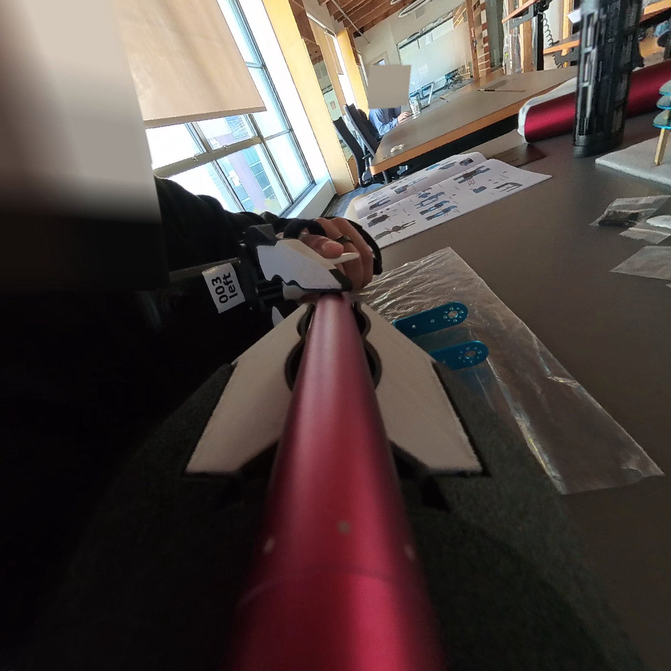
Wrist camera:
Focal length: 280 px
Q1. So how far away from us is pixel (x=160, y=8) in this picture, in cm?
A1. 207.1 cm.

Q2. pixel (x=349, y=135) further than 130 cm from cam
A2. Yes.

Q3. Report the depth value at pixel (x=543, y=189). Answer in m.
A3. 0.395 m.

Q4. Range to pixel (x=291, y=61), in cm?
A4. 385.5 cm.

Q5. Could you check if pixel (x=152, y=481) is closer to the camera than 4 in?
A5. Yes.

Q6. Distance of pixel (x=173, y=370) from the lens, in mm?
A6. 310 mm.

